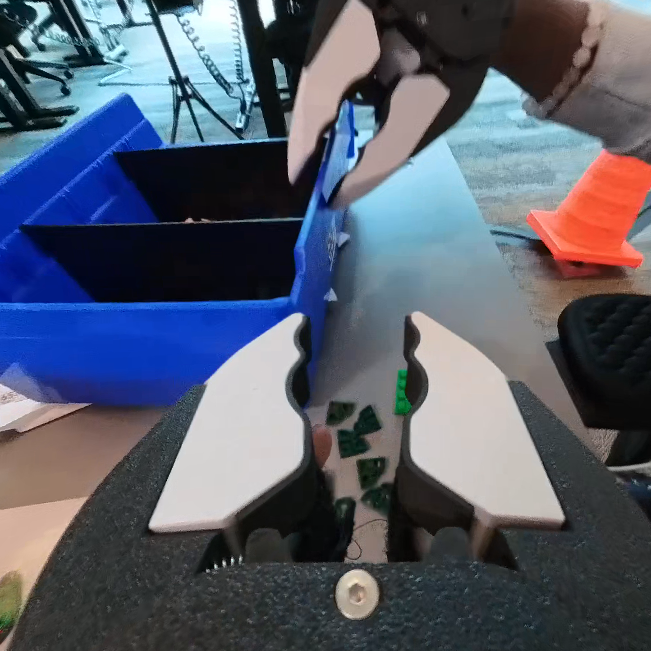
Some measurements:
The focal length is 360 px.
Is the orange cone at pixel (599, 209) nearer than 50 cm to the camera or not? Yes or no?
no
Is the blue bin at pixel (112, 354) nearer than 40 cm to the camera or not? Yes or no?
yes
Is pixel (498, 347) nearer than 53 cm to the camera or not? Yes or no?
yes
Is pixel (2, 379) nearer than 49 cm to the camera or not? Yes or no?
yes
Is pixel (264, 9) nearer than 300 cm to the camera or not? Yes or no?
yes
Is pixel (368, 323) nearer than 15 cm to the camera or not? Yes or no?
no
